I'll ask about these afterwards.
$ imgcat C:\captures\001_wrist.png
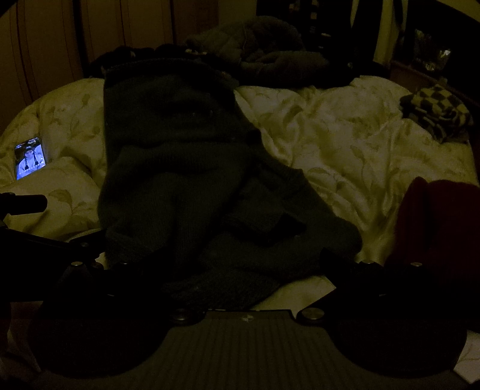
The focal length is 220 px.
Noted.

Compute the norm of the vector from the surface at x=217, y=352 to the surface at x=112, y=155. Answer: 27.2 cm or so.
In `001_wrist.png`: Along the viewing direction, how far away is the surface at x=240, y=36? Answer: Estimated at 56.5 cm.
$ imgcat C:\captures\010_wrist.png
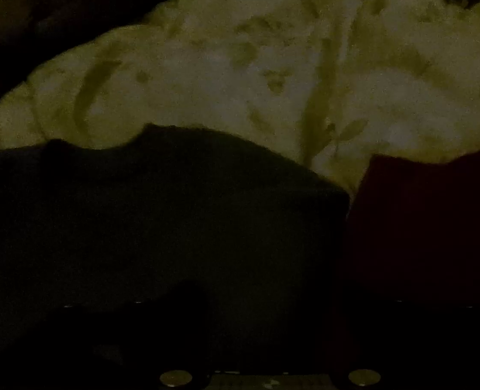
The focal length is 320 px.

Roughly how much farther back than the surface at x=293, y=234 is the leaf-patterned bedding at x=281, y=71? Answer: About 10.6 cm further away.
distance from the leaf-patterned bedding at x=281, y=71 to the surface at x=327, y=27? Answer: About 8.4 cm apart.
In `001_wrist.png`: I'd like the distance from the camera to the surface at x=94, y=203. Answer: That's 21.3 cm.
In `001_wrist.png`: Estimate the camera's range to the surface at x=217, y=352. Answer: 4.5 cm or so.
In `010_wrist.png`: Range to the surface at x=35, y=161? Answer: I'd estimate 22.9 cm.
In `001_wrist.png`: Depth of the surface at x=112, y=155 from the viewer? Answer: Depth: 24.4 cm.
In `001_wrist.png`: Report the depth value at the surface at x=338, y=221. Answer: It's 24.1 cm away.
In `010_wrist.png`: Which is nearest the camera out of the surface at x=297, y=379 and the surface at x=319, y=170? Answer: The surface at x=297, y=379, by the look of it.
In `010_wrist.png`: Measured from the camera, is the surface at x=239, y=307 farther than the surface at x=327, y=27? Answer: No
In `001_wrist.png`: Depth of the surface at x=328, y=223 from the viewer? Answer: It's 23.9 cm away.
